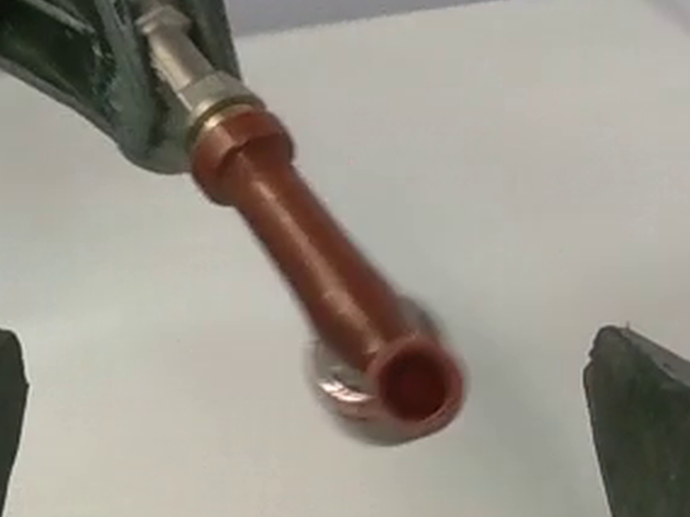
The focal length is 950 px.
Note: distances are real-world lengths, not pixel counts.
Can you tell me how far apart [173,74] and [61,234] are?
1.302ft

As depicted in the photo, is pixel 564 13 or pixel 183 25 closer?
pixel 183 25

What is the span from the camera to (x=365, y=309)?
20.0cm

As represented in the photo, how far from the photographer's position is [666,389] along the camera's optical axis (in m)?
0.12

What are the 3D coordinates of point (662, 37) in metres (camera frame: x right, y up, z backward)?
(0.293, 0.205, -0.881)

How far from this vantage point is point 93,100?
0.26m

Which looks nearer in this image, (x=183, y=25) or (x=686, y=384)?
(x=686, y=384)

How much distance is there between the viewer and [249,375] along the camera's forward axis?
0.54 m

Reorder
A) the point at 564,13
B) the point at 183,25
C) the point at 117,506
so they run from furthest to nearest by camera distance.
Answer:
the point at 564,13 > the point at 117,506 > the point at 183,25

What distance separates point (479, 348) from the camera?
0.57m

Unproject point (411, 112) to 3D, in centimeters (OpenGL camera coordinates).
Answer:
(5.3, 11.6, -75.5)

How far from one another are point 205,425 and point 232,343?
6.3 cm

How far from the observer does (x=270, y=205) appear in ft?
0.72

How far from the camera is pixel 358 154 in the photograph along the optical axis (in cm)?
70.7

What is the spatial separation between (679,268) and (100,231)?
0.39 m

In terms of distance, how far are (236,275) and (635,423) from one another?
1.590 ft

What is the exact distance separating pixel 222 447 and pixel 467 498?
0.13 meters

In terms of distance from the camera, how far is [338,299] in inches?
8.02

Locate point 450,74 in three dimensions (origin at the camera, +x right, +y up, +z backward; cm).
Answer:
(8.9, 15.7, -80.5)

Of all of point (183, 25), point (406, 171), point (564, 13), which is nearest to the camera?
point (183, 25)

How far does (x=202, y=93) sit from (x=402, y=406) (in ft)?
0.32

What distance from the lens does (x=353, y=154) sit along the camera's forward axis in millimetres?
707

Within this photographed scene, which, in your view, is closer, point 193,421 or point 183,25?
point 183,25
